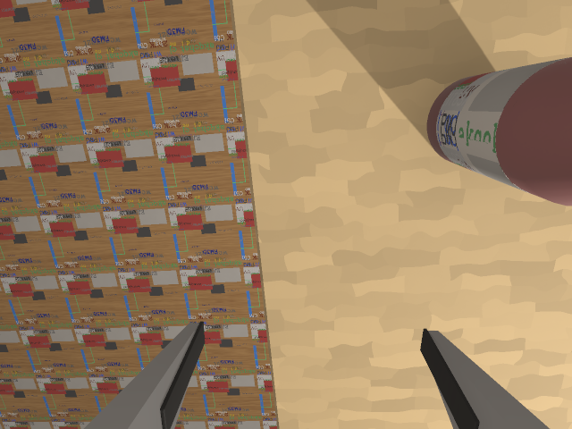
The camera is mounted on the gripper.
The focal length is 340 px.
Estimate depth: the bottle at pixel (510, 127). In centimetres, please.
about 11.0 cm
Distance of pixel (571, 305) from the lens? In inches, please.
about 8.4 in
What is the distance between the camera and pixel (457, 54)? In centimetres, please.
about 17.7 cm
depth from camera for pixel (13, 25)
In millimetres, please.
about 1031 mm
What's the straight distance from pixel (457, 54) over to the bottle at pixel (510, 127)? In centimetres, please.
about 8.8 cm
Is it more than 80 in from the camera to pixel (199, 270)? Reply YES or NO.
NO
